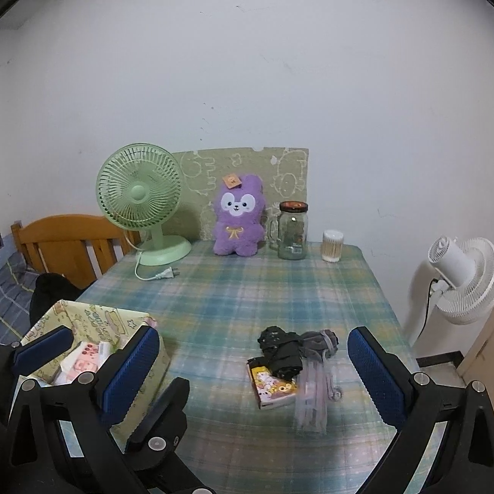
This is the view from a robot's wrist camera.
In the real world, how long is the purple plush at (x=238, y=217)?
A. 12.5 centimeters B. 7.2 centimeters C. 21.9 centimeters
C
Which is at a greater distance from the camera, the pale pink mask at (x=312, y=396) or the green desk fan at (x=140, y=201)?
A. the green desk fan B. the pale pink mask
A
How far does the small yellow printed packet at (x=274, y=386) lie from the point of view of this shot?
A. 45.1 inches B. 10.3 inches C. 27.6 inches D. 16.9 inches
B
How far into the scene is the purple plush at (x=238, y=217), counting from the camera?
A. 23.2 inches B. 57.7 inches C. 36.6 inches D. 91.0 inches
A
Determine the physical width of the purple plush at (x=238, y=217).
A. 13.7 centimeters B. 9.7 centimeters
A
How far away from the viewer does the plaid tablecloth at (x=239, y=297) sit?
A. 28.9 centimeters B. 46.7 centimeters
B
